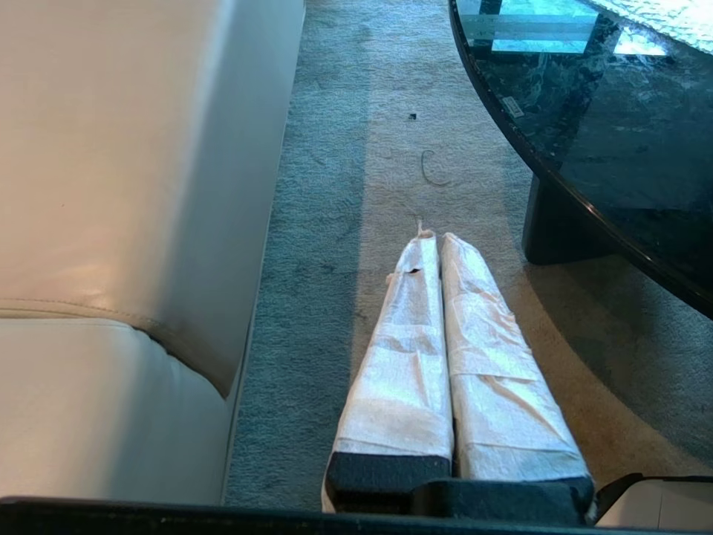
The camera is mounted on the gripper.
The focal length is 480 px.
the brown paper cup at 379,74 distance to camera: no brown paper cup in this image
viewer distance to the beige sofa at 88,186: 0.426 m
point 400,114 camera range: 1.055 m
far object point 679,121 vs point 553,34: point 553,34
